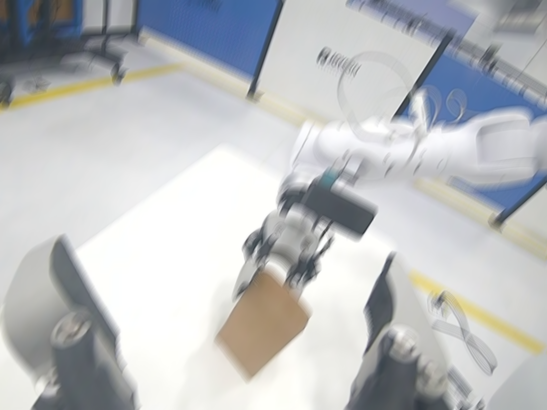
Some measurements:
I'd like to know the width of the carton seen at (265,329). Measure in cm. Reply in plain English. The physical width of the carton seen at (265,329) comes out to 8.1 centimeters.
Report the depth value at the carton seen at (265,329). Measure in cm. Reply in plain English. Seen from the camera, the carton seen at (265,329) lies at a depth of 36.6 centimeters.
